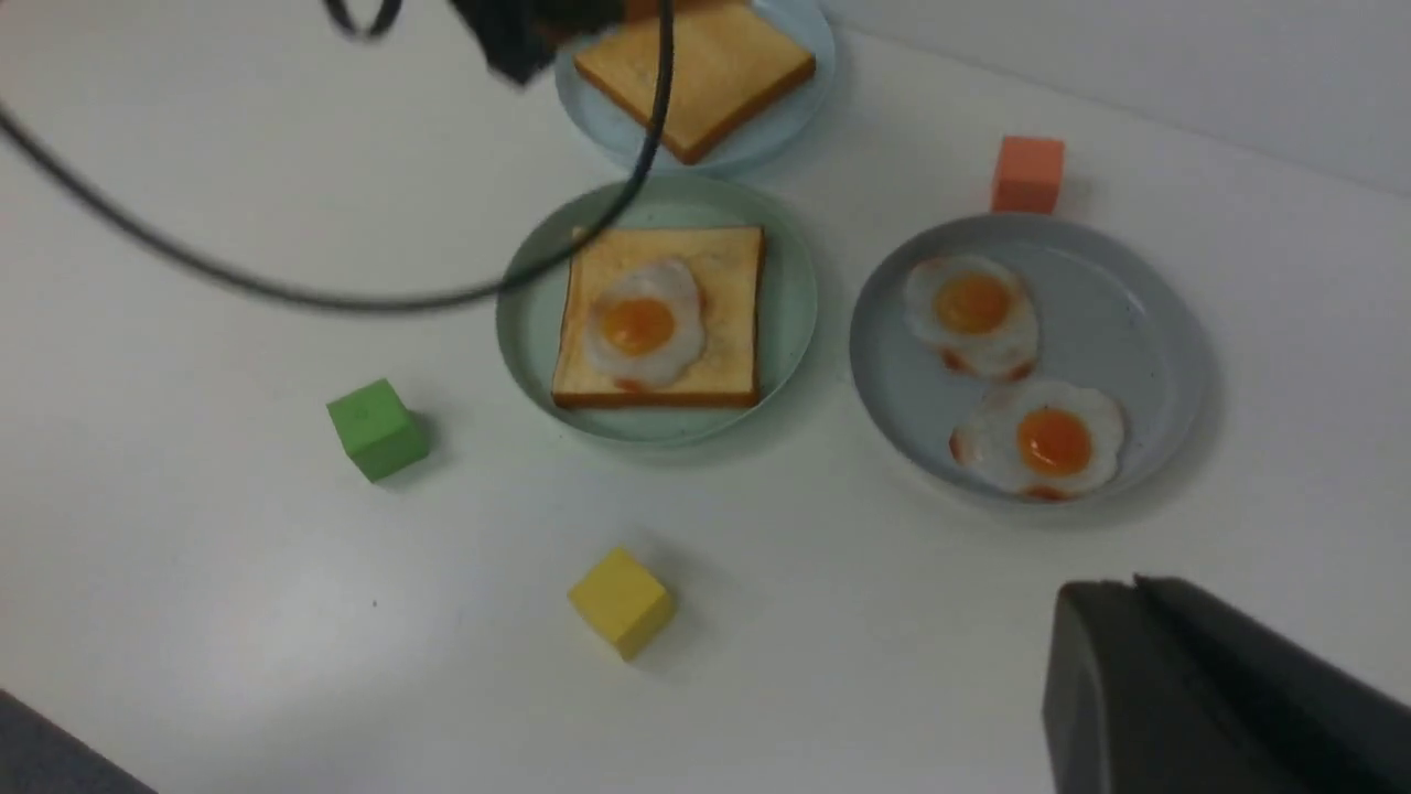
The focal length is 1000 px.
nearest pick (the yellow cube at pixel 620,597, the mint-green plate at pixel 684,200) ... yellow cube
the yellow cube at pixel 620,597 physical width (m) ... 0.045
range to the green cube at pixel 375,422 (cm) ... 52.8
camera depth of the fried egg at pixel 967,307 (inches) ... 22.4
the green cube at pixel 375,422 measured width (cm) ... 3.8
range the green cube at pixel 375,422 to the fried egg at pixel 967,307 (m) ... 0.331
